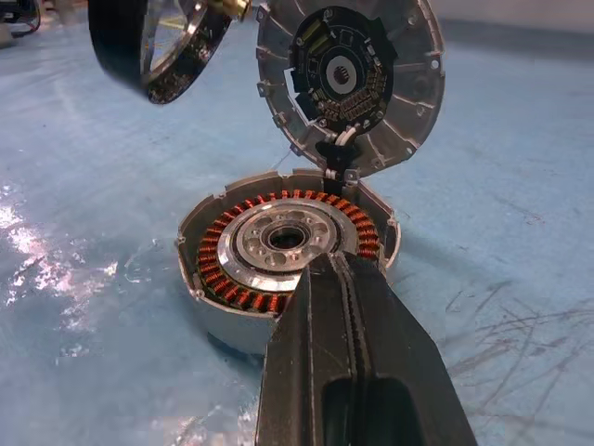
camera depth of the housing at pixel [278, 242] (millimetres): 171
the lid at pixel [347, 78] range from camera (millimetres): 163
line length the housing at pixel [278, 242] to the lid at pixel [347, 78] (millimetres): 80
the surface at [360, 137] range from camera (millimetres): 171
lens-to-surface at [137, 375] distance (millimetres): 149
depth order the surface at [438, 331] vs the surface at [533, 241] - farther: surface at [533, 241]
